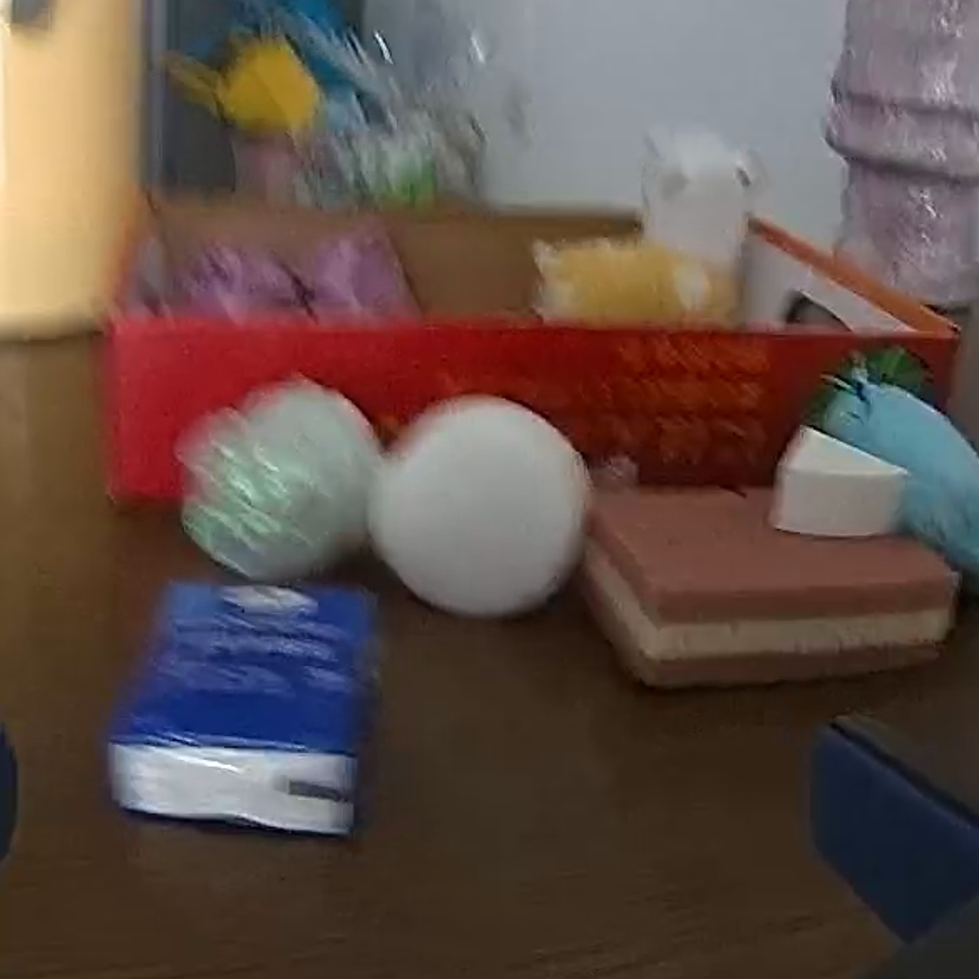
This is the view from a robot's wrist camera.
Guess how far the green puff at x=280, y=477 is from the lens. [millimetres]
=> 379 mm
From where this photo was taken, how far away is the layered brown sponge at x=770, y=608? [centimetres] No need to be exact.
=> 34 cm
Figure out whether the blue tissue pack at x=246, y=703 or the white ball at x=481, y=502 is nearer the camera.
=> the blue tissue pack
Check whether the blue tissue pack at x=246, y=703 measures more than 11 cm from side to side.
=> no
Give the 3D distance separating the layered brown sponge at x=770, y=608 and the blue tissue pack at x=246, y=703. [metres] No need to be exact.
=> 0.15 m
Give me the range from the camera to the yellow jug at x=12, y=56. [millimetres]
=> 581 mm
